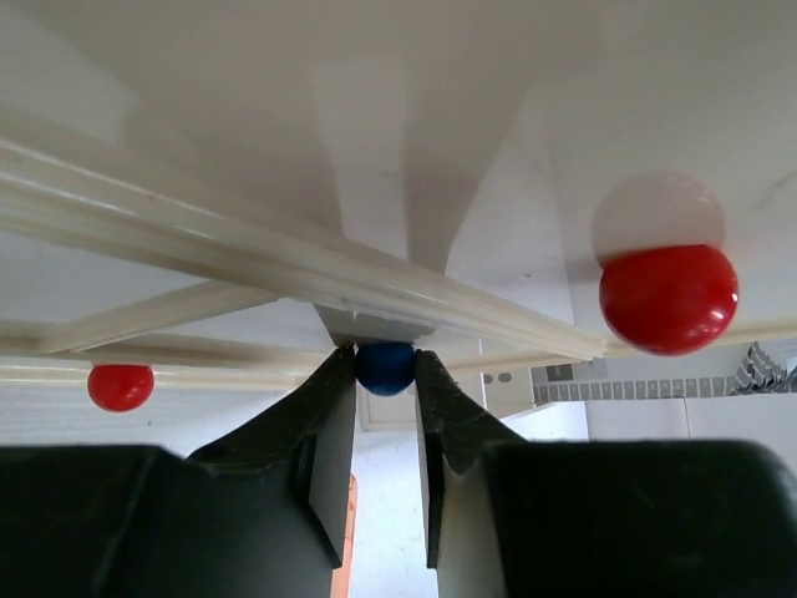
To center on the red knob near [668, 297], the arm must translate right.
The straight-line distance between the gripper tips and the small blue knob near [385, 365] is 1 cm.
